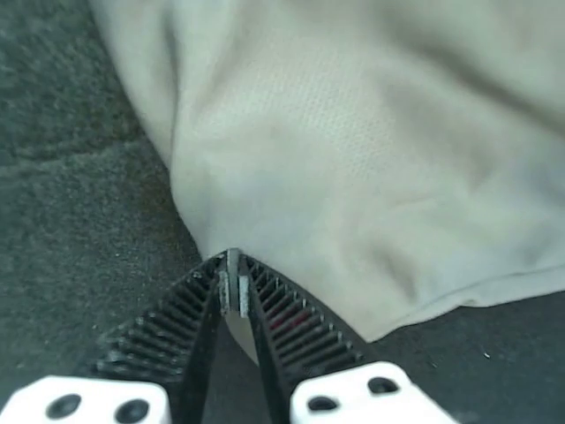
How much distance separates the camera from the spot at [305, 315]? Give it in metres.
0.101 metres

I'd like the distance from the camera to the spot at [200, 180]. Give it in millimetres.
132 millimetres

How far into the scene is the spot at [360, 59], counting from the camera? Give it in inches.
5.2 inches

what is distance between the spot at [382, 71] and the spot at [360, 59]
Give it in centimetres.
0.9 centimetres

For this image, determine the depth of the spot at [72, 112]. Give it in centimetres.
14.1 centimetres

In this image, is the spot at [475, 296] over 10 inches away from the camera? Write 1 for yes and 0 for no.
0

